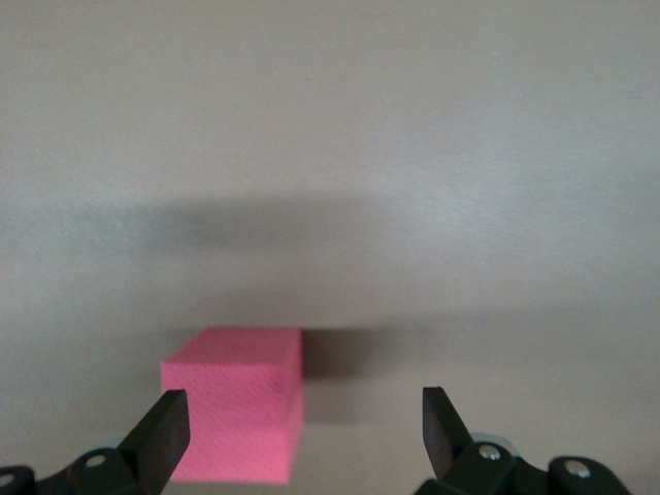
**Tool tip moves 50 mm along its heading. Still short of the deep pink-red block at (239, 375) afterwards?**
no

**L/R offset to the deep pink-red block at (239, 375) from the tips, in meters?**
left: 0.032 m

